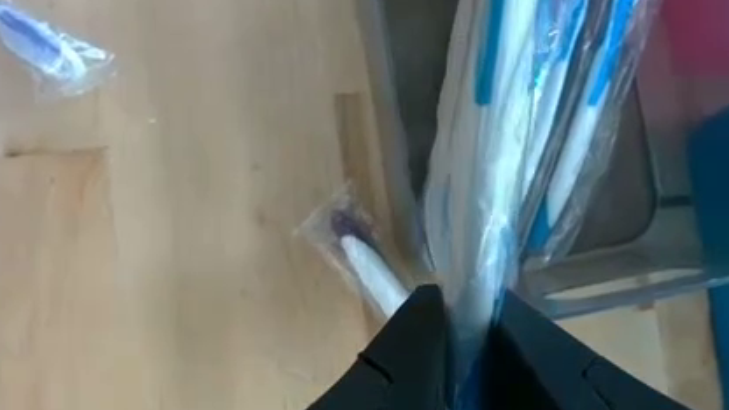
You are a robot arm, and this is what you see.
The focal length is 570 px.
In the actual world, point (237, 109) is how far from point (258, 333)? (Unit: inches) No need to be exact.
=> It comes to 3 in.
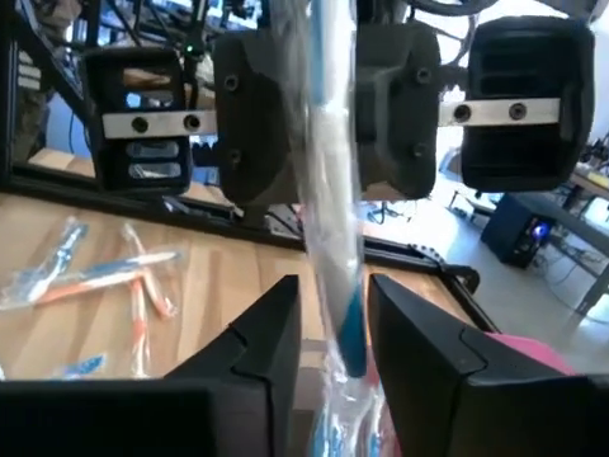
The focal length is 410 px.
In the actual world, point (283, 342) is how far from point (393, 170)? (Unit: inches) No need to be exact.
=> It comes to 3 in.
